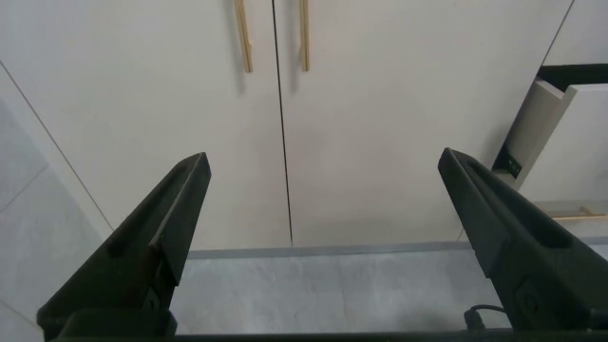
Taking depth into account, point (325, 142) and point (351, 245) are 12 inches apart.
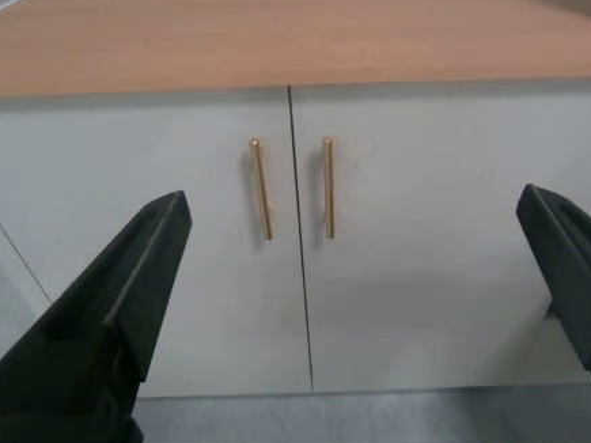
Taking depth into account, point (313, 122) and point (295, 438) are 27 inches apart.
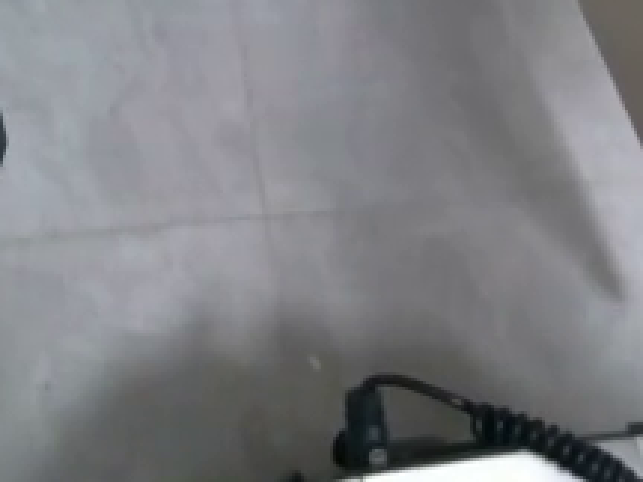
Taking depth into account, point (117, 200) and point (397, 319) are 10 inches apart.
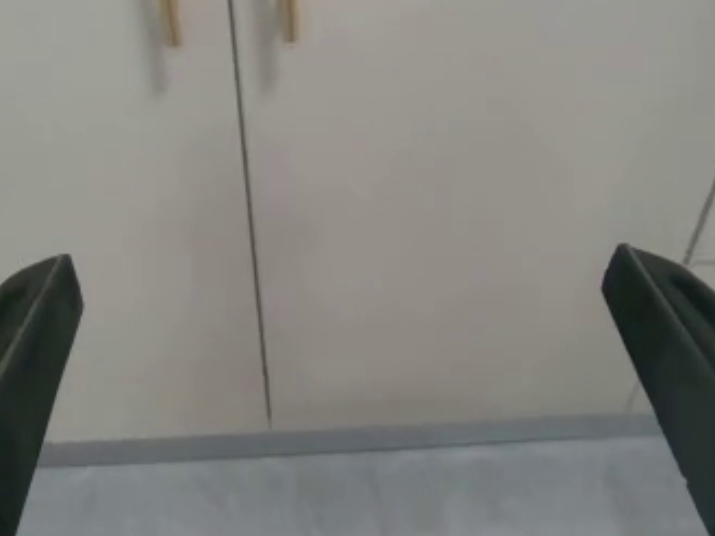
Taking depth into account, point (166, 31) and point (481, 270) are 14 inches apart.
